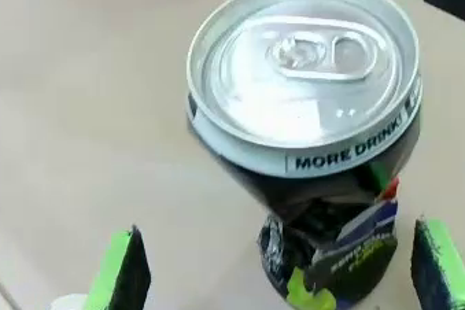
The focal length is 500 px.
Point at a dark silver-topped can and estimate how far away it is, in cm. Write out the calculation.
Position in the image: (306, 89)
Edges: (224, 163), (418, 61)
Span in pixels = sqrt((418 - 224)**2 + (163 - 61)**2) = 219 px
True span ~ 4.9 cm
Distance = focal length * true span / span in pixels = 500 * 4.9 / 219 = 11.2 cm
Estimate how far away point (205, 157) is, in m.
0.253
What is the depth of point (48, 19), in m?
0.335
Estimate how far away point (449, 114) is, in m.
0.255
